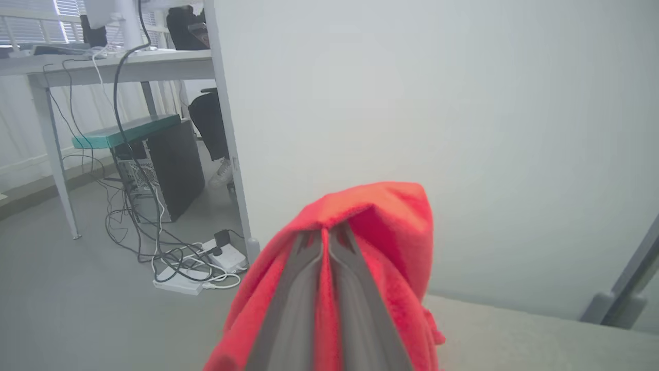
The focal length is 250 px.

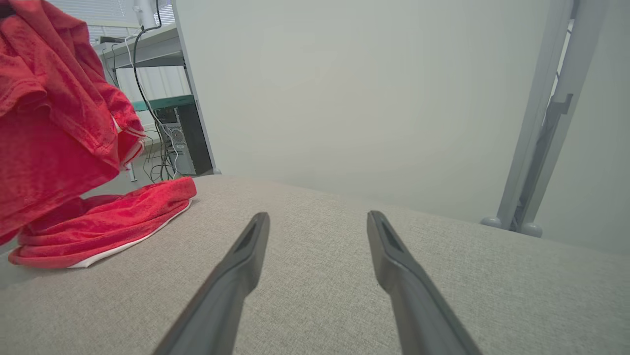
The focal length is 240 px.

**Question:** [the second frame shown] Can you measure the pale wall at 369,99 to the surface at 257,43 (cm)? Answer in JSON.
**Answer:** {"value_cm": 36.0}

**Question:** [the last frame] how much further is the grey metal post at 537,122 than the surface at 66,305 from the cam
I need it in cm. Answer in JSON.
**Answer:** {"value_cm": 21.5}

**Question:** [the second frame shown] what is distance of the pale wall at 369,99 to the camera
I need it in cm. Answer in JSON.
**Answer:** {"value_cm": 57.4}

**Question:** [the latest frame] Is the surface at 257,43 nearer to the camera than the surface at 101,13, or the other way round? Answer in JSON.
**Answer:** {"value": "surface at 257,43"}

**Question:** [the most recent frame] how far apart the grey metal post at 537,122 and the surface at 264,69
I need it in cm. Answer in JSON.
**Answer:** {"value_cm": 65.0}

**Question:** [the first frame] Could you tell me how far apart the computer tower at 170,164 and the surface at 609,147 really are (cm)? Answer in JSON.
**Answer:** {"value_cm": 158.2}

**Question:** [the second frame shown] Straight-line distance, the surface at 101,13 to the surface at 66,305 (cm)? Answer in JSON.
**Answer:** {"value_cm": 256.6}

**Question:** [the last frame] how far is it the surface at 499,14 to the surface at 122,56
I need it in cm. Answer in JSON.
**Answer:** {"value_cm": 144.3}

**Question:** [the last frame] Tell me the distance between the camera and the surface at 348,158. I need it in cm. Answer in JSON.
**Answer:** {"value_cm": 66.5}

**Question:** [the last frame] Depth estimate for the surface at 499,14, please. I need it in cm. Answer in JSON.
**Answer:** {"value_cm": 40.2}

